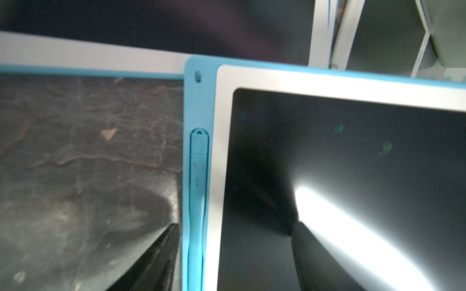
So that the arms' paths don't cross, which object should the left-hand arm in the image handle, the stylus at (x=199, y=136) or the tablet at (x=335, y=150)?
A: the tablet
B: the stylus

B

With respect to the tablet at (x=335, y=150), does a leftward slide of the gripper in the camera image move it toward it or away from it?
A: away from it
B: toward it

A

